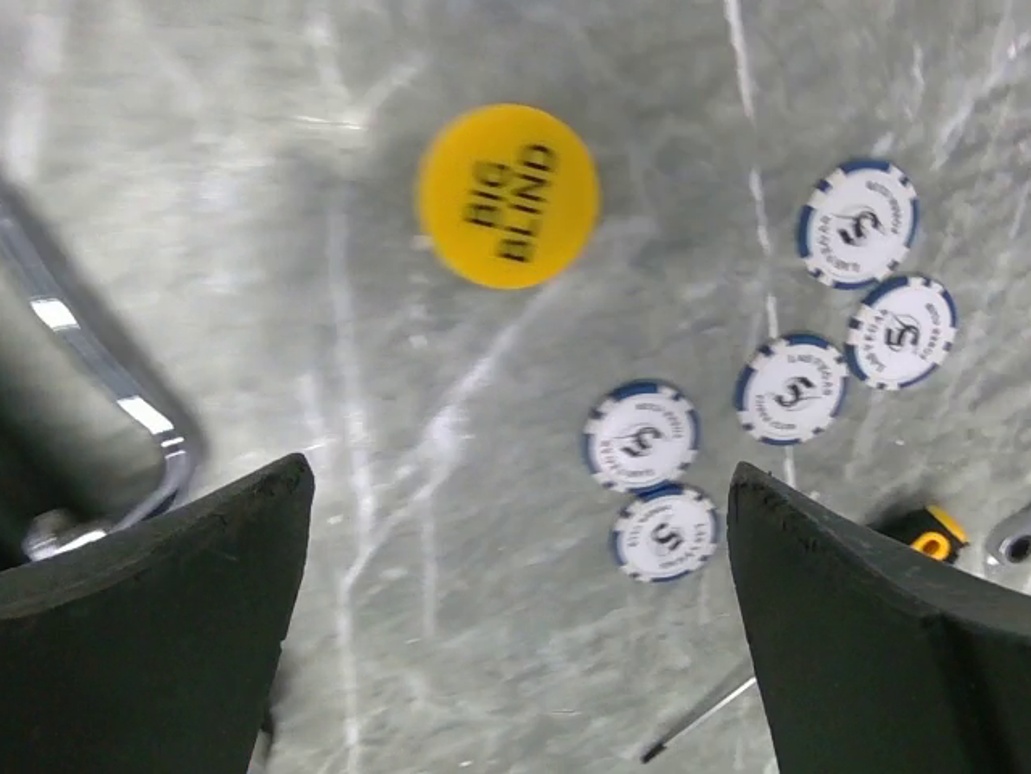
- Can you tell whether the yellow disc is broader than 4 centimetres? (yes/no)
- Yes.
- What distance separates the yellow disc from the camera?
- 19.2 centimetres.
